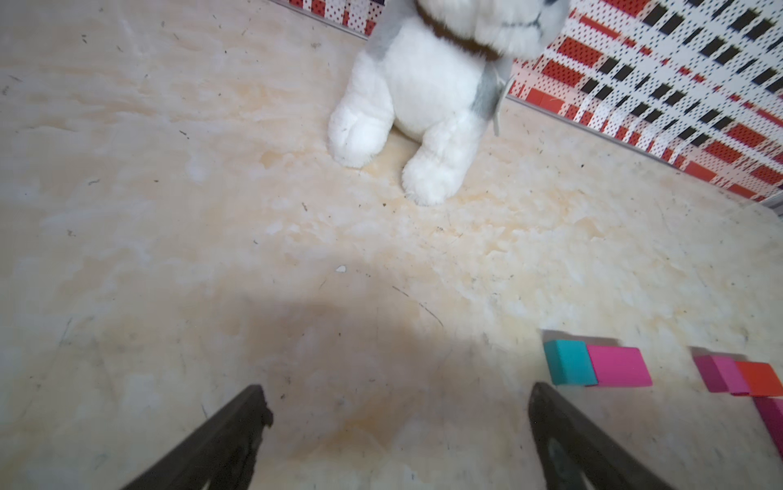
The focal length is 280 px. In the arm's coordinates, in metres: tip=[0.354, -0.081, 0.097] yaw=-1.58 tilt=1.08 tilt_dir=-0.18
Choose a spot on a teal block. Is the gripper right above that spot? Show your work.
Teal block: pixel (569, 363)
Where the gripper would land: (350, 414)
Gap right in the picture ~ 0.162 m
Gap up in the picture ~ 0.032 m
Picture right, in the arm's axes = (cos(yaw), sin(yaw)) = (cos(-1.58), sin(-1.58)) = (-0.009, -1.000)
Picture up, in the arm's axes = (-sin(yaw), cos(yaw)) = (1.000, -0.009)
Move = gap right * picture right + gap up * picture up = 0.162 * (-0.009, -1.000) + 0.032 * (1.000, -0.009) = (0.031, -0.162) m
Goal = tip + move = (0.354, -0.081) + (0.031, -0.162) = (0.385, -0.243) m
Length of the move = sqrt(0.031**2 + (-0.162)**2) = 0.165 m
Lined up (within 0.02 m)? 0.165 >= 0.02, so no
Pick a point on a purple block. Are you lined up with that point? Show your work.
Purple block: pixel (618, 363)
Where the gripper would land: (350, 414)
Gap right in the picture ~ 0.212 m
Gap up in the picture ~ 0.036 m
Picture right, in the arm's axes = (cos(yaw), sin(yaw)) = (cos(-1.58), sin(-1.58)) = (-0.009, -1.000)
Picture up, in the arm's axes = (-sin(yaw), cos(yaw)) = (1.000, -0.009)
Move = gap right * picture right + gap up * picture up = 0.212 * (-0.009, -1.000) + 0.036 * (1.000, -0.009) = (0.034, -0.212) m
Goal = tip + move = (0.354, -0.081) + (0.034, -0.212) = (0.388, -0.293) m
Length of the move = sqrt(0.034**2 + (-0.212)**2) = 0.215 m
Lined up (within 0.02 m)? 0.215 >= 0.02, so no
